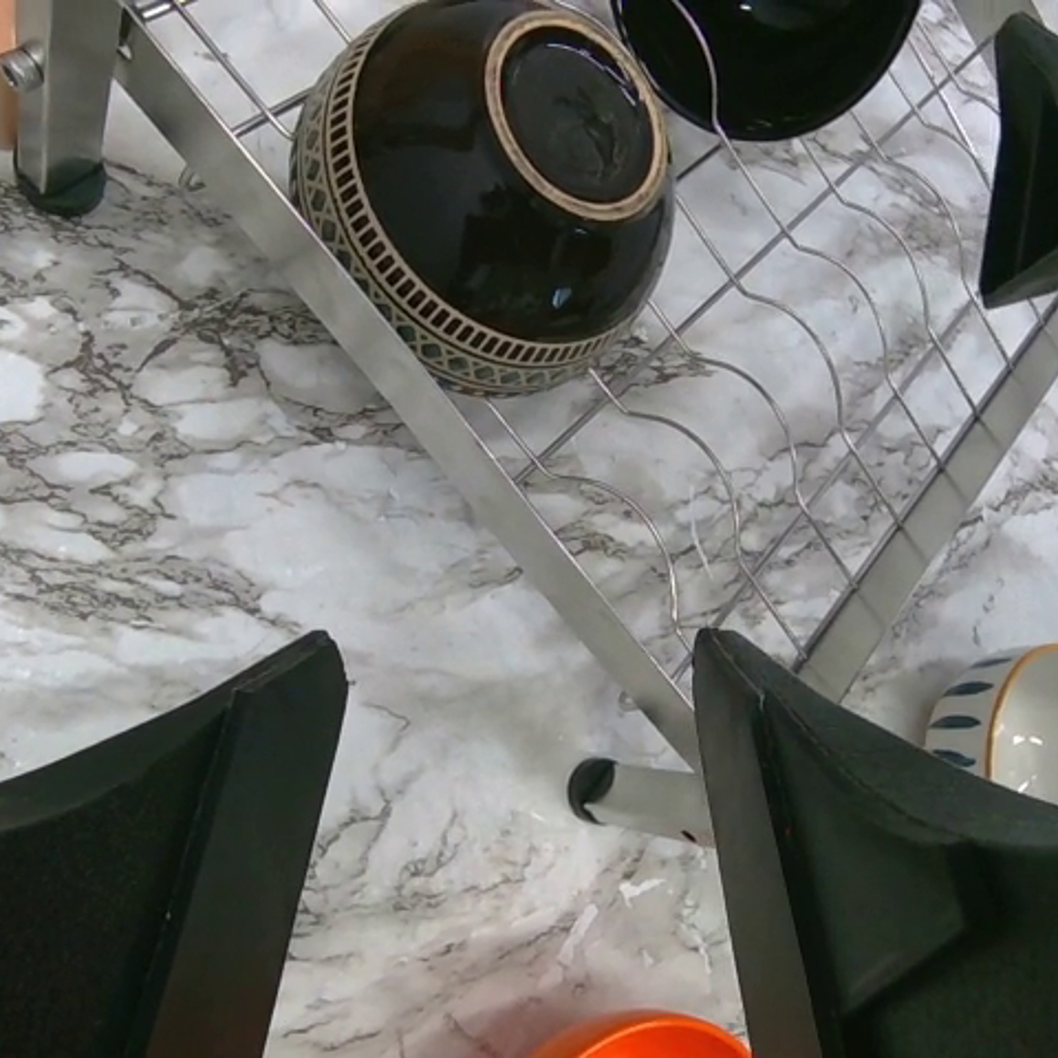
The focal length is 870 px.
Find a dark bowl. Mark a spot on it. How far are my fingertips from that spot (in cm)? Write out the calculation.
Where the fingertips would meet: at (517, 648), depth ≈ 14.9 cm
Dark bowl: at (479, 155), depth ≈ 20.0 cm
Forward = object depth - fingertip depth = 20.0 - 14.9 = 5.1 cm
Right of the fingertips ≈ -1.1 cm
Down from the fingertips ≈ -10.8 cm
Straight-line distance = √(forward² + right² + down²) = √(5.1² + (-1.1)² + (-10.8)²) = 12.0 cm
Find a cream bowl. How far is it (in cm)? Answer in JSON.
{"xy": [1032, 717], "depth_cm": 41.0}
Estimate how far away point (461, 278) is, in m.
0.214
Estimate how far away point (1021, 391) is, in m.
0.393
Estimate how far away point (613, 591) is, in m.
0.332
